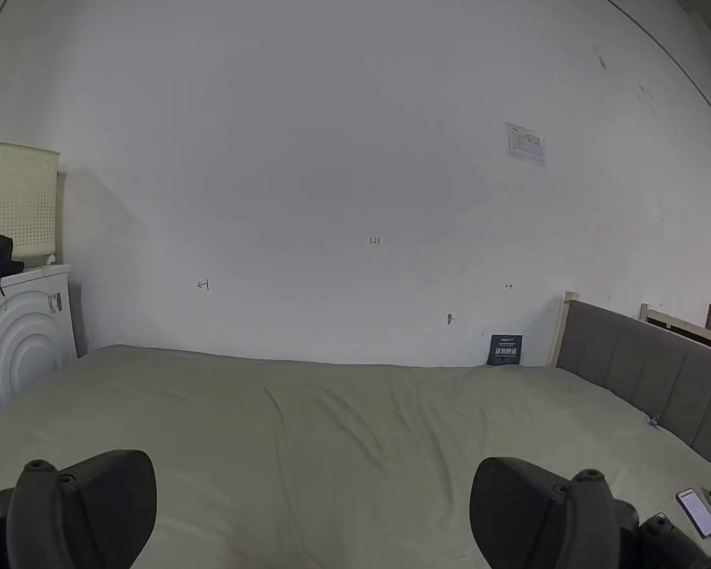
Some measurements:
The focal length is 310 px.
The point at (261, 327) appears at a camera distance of 112.9cm.
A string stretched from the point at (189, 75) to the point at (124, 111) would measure 32.4cm.
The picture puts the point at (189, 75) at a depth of 95.8cm.
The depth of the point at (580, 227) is 126.9cm.
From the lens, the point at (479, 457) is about 58.5cm away.
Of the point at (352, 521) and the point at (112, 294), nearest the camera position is the point at (352, 521).
